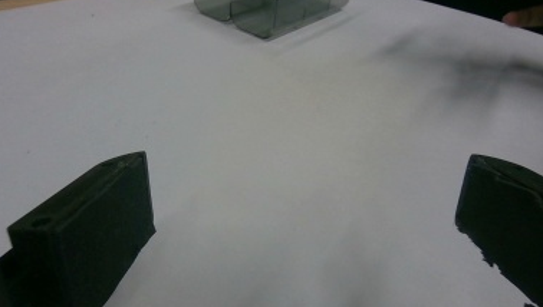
distance from pixel (270,23) to pixel (410,46) (centimetres)	17
the box at (270,2) to pixel (86,244) straight line (centimetres)	31
the box at (270,2) depth value (centimetres)	32
nearest to cam (pixel (410,46)|pixel (86,244))	pixel (86,244)
distance from camera to pixel (270,23) (centimetres)	33
pixel (500,234) distance from pixel (349,23) (centimetres)	40
camera-nearest of pixel (349,23) and pixel (36,250)	pixel (36,250)
measured depth of pixel (86,59) (centimetres)	28
